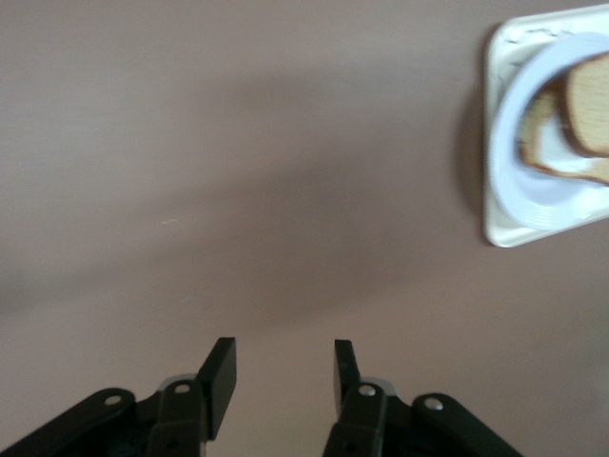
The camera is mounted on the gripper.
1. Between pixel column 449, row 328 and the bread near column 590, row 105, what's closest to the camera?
the bread near column 590, row 105
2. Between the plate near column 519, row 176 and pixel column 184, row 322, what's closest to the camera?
pixel column 184, row 322
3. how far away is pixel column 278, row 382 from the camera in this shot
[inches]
17.8 in
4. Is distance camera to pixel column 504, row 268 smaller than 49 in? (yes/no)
yes
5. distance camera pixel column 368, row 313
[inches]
18.1 in
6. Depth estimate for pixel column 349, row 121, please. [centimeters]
38.2 cm
